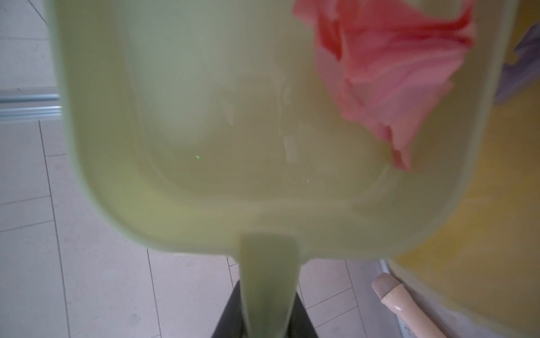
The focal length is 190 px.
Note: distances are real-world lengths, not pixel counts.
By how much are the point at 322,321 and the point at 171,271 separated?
31.1 centimetres

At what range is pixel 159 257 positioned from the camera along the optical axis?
33.6 centimetres

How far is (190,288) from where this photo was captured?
1.108ft

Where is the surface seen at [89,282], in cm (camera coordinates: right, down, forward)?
(-27.9, 15.4, 30.4)

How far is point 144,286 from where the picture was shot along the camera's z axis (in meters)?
0.322

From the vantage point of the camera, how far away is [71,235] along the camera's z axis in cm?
30.9

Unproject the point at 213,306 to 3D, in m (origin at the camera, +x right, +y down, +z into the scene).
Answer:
(-0.085, 0.212, 0.337)

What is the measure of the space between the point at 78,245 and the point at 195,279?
0.644 feet

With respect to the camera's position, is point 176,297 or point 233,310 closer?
point 233,310

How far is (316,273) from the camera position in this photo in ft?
1.272

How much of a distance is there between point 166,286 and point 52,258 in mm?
178

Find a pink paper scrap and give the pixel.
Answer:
(388, 73)

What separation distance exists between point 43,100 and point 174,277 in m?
0.357

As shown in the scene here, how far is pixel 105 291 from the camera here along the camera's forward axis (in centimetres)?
30.7

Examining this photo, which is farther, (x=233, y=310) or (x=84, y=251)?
(x=84, y=251)

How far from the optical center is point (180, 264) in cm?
34.3

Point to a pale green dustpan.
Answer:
[233,146]

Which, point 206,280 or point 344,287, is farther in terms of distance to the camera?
point 344,287

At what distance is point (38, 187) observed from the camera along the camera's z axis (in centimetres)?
30.9
